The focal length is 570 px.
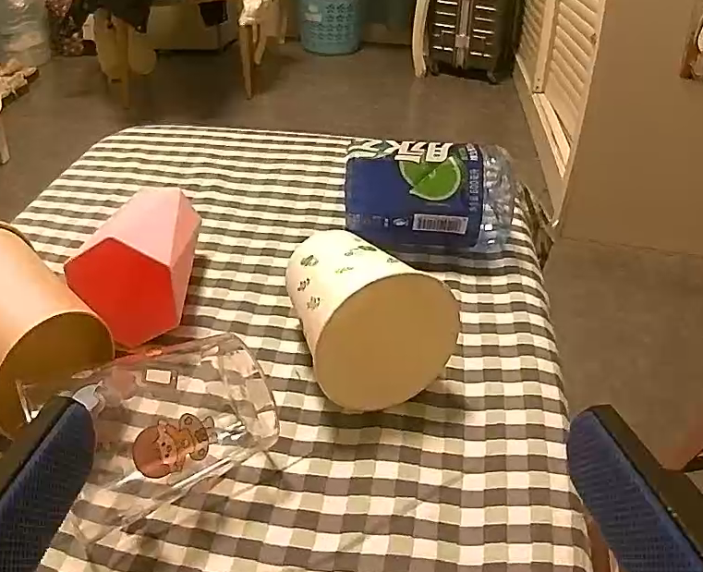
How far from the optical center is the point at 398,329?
0.25 m

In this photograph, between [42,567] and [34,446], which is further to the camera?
[42,567]

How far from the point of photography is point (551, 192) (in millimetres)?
1430

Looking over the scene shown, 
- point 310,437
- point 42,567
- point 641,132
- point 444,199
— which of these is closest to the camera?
point 42,567

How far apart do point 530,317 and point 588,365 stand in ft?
2.53

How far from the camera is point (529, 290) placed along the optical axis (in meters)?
0.35

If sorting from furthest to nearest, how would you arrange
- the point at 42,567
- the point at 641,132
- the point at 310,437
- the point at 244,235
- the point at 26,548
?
the point at 641,132
the point at 244,235
the point at 310,437
the point at 42,567
the point at 26,548

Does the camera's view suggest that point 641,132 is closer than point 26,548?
No

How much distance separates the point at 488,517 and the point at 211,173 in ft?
1.14

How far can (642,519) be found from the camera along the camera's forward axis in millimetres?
79

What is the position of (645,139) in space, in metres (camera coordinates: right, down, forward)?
(0.663, -0.315, 1.128)

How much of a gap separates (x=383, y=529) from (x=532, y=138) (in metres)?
1.80

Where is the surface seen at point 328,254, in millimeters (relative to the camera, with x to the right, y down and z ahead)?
(-11, -15, 276)

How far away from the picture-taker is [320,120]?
1821 mm

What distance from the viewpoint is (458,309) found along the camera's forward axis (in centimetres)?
26.0

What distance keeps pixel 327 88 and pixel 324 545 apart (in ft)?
6.68

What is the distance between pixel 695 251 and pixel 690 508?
147.3cm

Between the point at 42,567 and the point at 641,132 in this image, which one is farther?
the point at 641,132

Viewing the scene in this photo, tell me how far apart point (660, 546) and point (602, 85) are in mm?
1206

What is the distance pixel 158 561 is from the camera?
20.4 cm

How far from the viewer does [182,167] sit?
1.529 feet

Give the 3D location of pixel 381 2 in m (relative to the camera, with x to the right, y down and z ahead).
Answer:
(0.146, -1.277, 2.350)

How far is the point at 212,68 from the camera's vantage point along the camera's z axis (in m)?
2.21
